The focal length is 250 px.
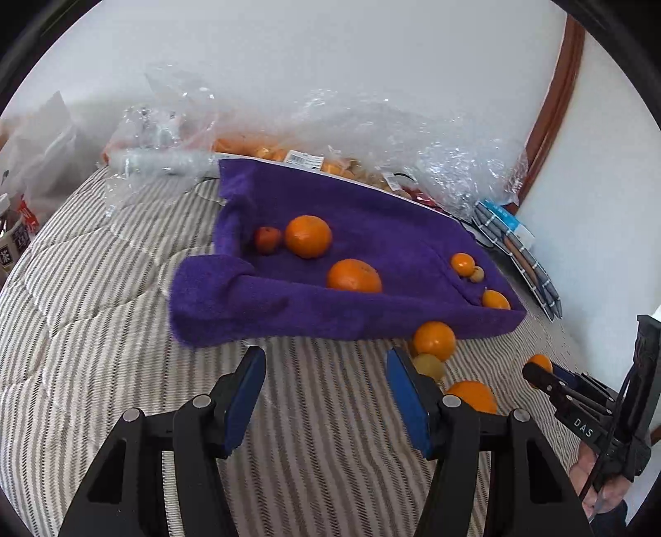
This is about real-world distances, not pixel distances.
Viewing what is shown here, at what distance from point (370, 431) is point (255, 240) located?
0.160 m

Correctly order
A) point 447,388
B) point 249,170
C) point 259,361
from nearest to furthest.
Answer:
point 259,361, point 447,388, point 249,170

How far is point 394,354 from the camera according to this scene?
107 mm

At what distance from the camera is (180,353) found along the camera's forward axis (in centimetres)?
12.7

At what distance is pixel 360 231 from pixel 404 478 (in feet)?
0.812

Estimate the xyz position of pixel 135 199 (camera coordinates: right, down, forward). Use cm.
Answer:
(-21.2, -9.7, 21.0)

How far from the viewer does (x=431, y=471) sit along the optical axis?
116 millimetres

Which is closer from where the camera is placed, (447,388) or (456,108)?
(447,388)

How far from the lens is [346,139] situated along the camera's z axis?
1.291ft

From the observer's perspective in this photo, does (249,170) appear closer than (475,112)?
Yes

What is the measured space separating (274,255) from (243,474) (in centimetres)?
16.2

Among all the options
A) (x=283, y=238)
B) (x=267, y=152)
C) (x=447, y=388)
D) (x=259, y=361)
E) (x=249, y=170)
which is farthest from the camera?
(x=267, y=152)

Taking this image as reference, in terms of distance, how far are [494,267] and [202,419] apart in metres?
0.369

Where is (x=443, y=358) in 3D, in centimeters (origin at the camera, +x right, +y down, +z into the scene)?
(8.7, 5.4, 17.2)

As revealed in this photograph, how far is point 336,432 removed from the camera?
4.95 inches

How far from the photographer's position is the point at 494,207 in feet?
1.649

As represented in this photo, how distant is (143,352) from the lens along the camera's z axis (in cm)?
11.6

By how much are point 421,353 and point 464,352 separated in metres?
0.072

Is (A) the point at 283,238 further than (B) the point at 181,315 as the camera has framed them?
Yes

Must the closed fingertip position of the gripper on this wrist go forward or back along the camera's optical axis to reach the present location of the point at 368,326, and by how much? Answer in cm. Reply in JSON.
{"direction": "forward", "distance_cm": 4.1}

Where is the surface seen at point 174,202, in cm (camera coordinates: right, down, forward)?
(-16.3, -9.1, 22.7)

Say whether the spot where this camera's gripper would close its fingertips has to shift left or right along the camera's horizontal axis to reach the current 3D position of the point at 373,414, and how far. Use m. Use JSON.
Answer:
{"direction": "right", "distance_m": 0.029}

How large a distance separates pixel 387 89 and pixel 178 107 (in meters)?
0.362

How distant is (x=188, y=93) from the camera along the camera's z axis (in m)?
0.176

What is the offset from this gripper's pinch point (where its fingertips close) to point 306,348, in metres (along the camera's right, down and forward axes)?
(-0.013, 0.005, 0.032)

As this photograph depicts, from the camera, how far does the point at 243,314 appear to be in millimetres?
135

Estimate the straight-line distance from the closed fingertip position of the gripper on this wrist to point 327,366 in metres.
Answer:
0.031
